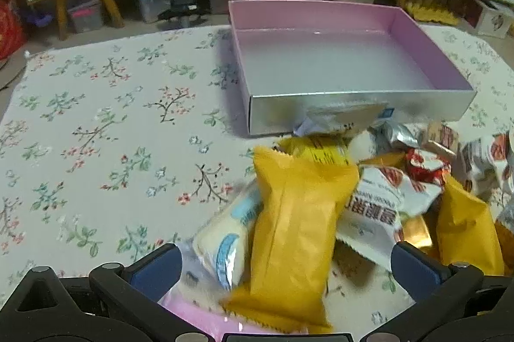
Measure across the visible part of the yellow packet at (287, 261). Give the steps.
True size ~ 11.5 cm
Edges: (274, 328), (308, 160)
Size in pixels = sqrt((308 - 274)**2 + (328 - 160)**2) = 171 px
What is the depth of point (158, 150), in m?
0.27
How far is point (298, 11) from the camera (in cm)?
39.6
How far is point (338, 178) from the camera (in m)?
0.22
